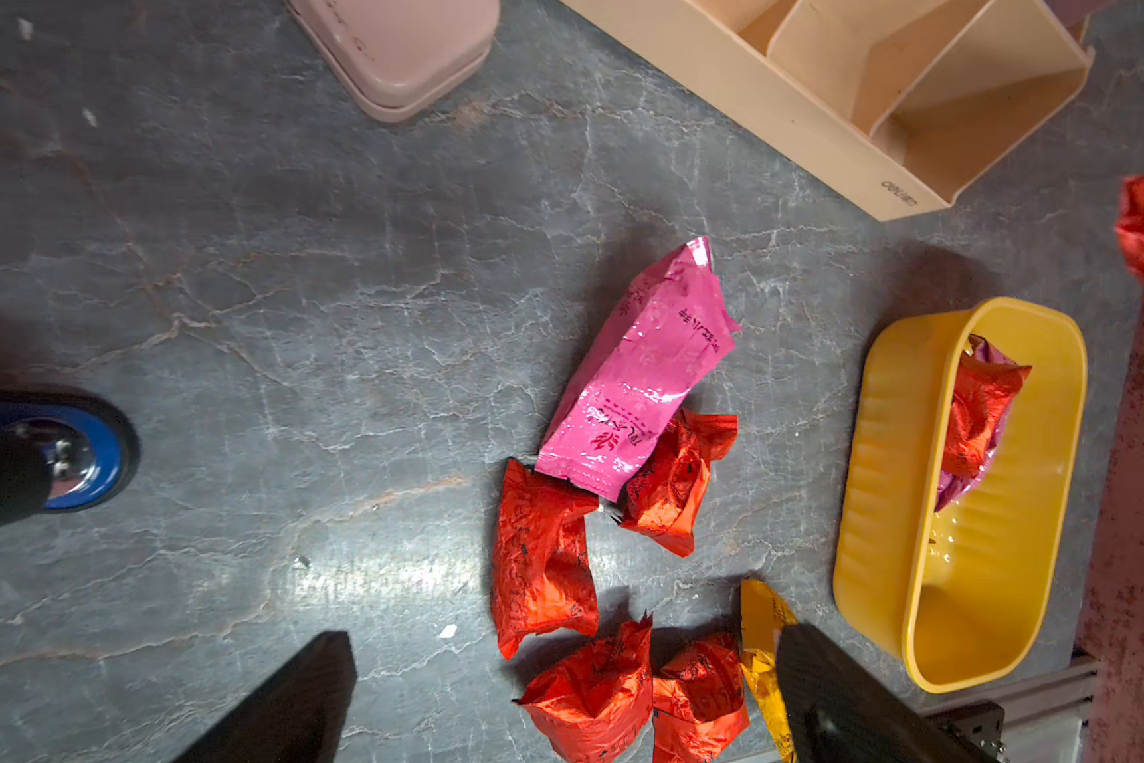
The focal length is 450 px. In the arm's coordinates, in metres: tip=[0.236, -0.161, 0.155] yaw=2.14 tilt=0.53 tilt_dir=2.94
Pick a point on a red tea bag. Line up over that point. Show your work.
Red tea bag: at (542, 579)
Spot straight below the gripper: (459, 472)
Gap right in the image ≈ 0.033 m
Gap up in the image ≈ -0.045 m
Image right, in the arm's axes = (cos(yaw), sin(yaw)) = (cos(2.14), sin(2.14)) = (-0.539, 0.842)
Image up, in the arm's axes = (-sin(yaw), cos(yaw)) = (-0.842, -0.539)
Move = gap right × image right + gap up × image up = 0.033 × (-0.539, 0.842) + (-0.045) × (-0.842, -0.539) = (0.020, 0.052) m
New position = tip + move = (0.236, -0.161) + (0.020, 0.052) = (0.256, -0.109) m
Length of the move = √(0.020² + 0.052²) = 0.056 m
Lined up already (within 0.02 m)? 0.056 ≥ 0.02, so no
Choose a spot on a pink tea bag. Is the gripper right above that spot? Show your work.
Pink tea bag: at (662, 341)
Spot straight below the gripper: (459, 472)
Gap right in the image ≈ 0.089 m
Gap up in the image ≈ 0.062 m
Image right, in the arm's axes = (cos(yaw), sin(yaw)) = (cos(2.14), sin(2.14)) = (-0.539, 0.842)
Image up, in the arm's axes = (-sin(yaw), cos(yaw)) = (-0.842, -0.539)
Move = gap right × image right + gap up × image up = 0.089 × (-0.539, 0.842) + 0.062 × (-0.842, -0.539) = (-0.100, 0.042) m
New position = tip + move = (0.236, -0.161) + (-0.100, 0.042) = (0.136, -0.119) m
Length of the move = √((-0.100)² + 0.042²) = 0.108 m
Lined up (within 0.02 m)? 0.108 ≥ 0.02, so no
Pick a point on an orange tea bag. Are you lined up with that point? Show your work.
Orange tea bag: at (666, 488)
Spot straight below the gripper: (459, 472)
Gap right in the image ≈ 0.101 m
Gap up in the image ≈ -0.010 m
Image right, in the arm's axes = (cos(yaw), sin(yaw)) = (cos(2.14), sin(2.14)) = (-0.539, 0.842)
Image up, in the arm's axes = (-sin(yaw), cos(yaw)) = (-0.842, -0.539)
Move = gap right × image right + gap up × image up = 0.101 × (-0.539, 0.842) + (-0.010) × (-0.842, -0.539) = (-0.046, 0.090) m
New position = tip + move = (0.236, -0.161) + (-0.046, 0.090) = (0.190, -0.071) m
Length of the move = √((-0.046)² + 0.090²) = 0.101 m
Lined up (within 0.02 m)? 0.101 ≥ 0.02, so no
